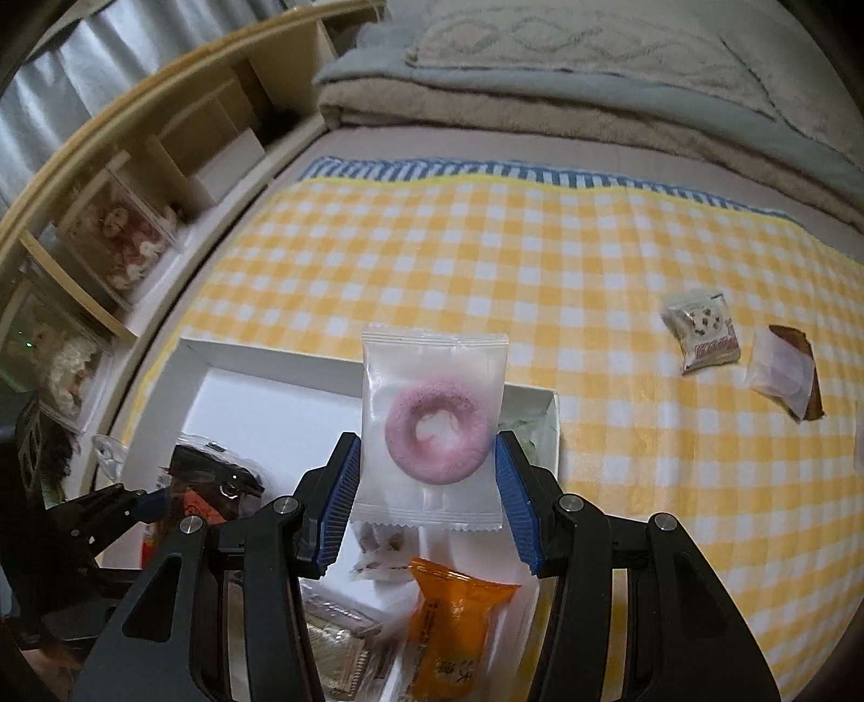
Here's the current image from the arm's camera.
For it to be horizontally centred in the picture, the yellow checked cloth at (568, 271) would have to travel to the left.
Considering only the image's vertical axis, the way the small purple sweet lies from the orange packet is up.
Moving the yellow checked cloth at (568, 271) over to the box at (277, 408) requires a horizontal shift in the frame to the left.
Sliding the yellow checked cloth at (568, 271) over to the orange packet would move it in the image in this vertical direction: down.
